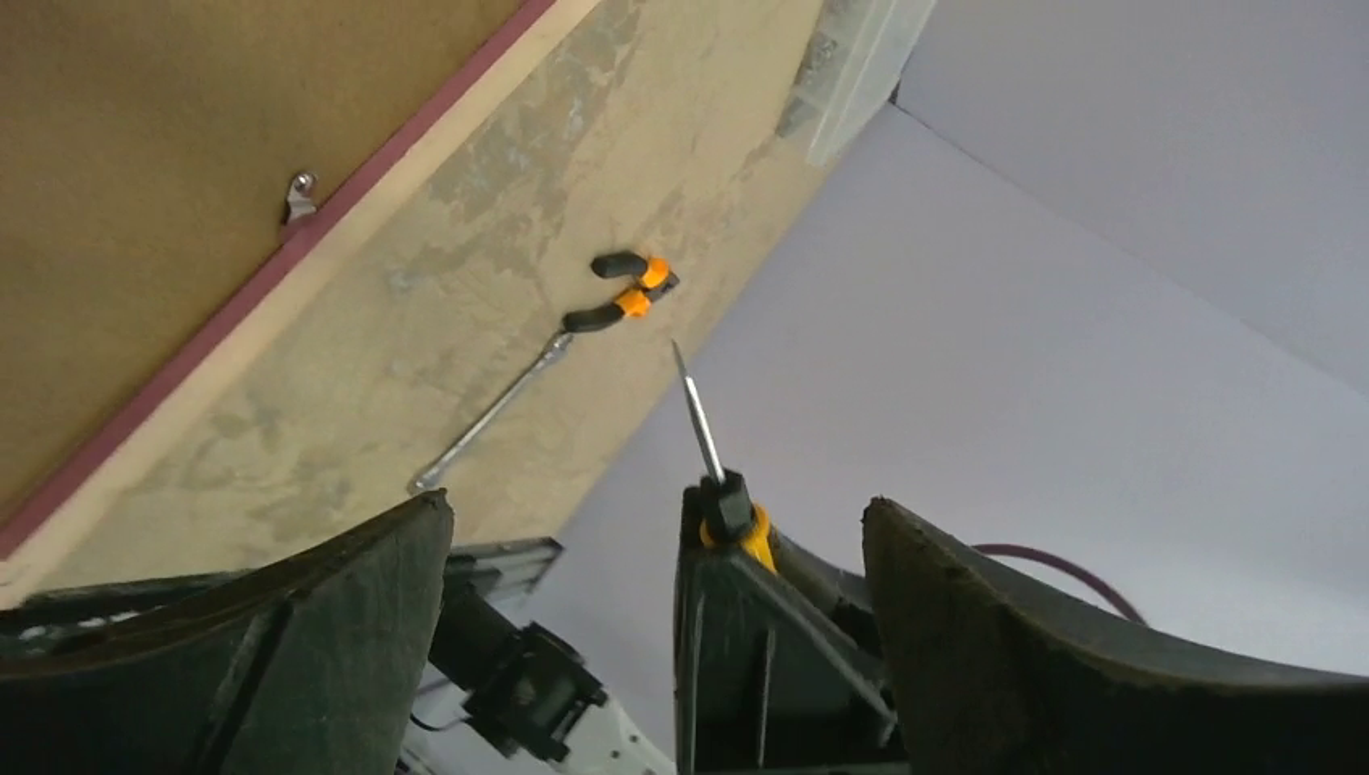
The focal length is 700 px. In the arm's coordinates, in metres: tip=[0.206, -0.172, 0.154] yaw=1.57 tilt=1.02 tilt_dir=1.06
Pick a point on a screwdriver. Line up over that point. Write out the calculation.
Screwdriver: pixel (733, 525)
Spot straight below the gripper: (221, 192)
Offset right in the image ≈ 0.011 m
Offset up in the image ≈ -0.037 m
Image right, in the arm's axes = (cos(yaw), sin(yaw)) = (cos(1.57), sin(1.57)) = (0.001, 1.000)
Image up, in the arm's axes = (-sin(yaw), cos(yaw)) = (-1.000, 0.001)
Move = offset right · image right + offset up · image up = 0.011 · (0.001, 1.000) + (-0.037) · (-1.000, 0.001) = (0.037, 0.011) m
New position = tip + move = (0.206, -0.172) + (0.037, 0.011) = (0.243, -0.161) m
Length of the move = √(0.037² + 0.011²) = 0.039 m
Lined up to begin with (within 0.02 m)? 0.039 ≥ 0.02, so no
